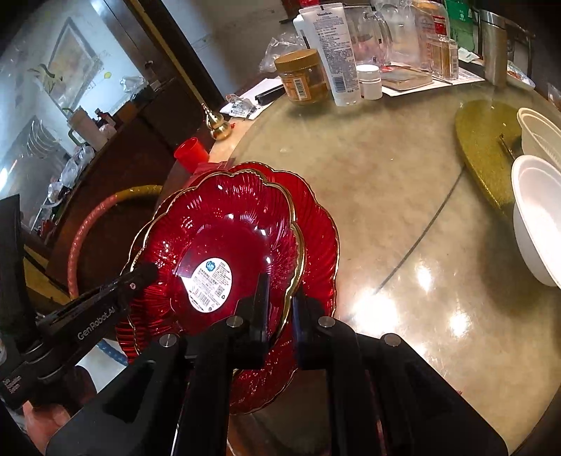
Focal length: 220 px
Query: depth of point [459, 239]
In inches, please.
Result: From where the picture was taken, point [459, 239] is about 6.0in away.
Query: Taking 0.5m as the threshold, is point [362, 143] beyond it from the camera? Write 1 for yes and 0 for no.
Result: 0
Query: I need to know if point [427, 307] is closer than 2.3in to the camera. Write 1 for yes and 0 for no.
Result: 0
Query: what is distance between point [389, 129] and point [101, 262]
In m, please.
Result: Taking depth into account, point [389, 129] and point [101, 262] are 1.066m apart.
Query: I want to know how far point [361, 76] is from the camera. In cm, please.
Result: The estimated depth of point [361, 76] from the camera is 23.5cm.
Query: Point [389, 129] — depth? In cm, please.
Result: The camera sees point [389, 129] at a depth of 25.2cm.
